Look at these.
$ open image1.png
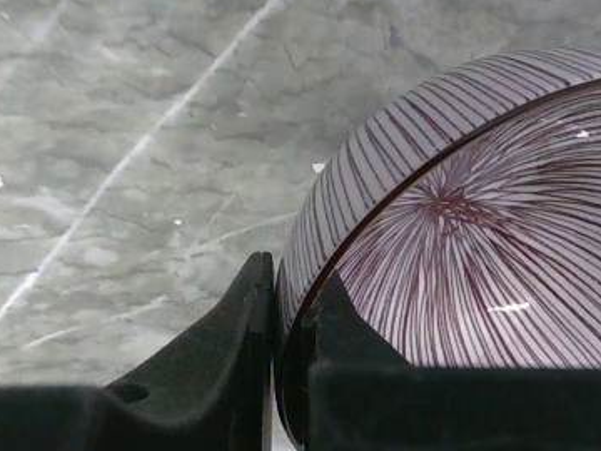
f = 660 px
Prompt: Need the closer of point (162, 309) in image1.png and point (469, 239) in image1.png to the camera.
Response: Point (469, 239) in image1.png.

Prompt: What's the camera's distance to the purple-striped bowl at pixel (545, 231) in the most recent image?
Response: About 6.5 in.

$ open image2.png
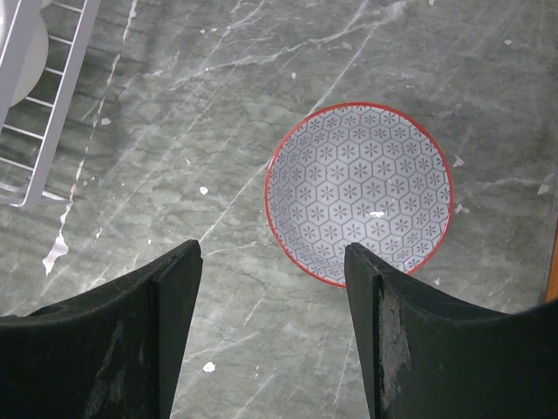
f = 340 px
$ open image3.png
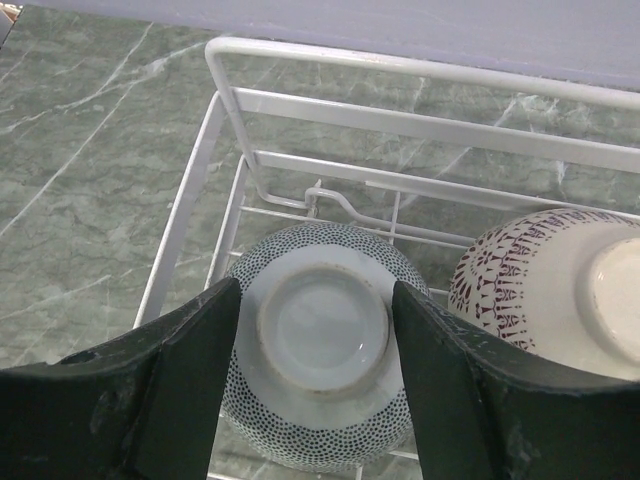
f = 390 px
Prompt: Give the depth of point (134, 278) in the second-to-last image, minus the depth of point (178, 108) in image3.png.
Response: -7.7 in.

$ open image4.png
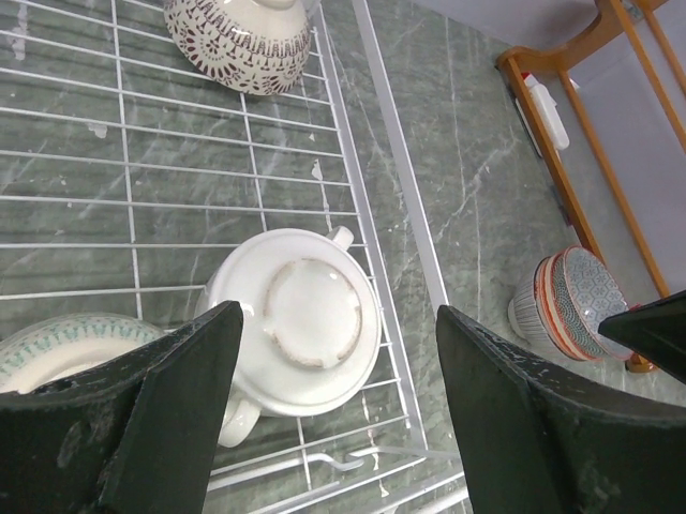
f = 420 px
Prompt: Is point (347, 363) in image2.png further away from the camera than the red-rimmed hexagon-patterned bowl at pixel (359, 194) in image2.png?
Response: Yes.

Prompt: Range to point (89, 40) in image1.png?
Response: About 6.8 in.

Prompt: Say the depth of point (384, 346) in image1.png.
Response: About 3.7 in.

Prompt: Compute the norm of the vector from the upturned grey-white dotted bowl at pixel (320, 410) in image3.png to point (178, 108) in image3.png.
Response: About 9.8 in.

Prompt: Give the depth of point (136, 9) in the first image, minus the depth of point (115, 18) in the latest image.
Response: -6.3 in.

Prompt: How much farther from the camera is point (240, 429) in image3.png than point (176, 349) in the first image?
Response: 2.3 in.

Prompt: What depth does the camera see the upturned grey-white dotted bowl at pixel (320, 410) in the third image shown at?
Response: About 5.4 in.

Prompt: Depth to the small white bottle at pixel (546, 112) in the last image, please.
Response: About 24.0 in.

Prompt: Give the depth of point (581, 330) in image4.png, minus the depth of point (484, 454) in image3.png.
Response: 12.4 in.

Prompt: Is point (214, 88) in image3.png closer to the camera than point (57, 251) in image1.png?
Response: No.

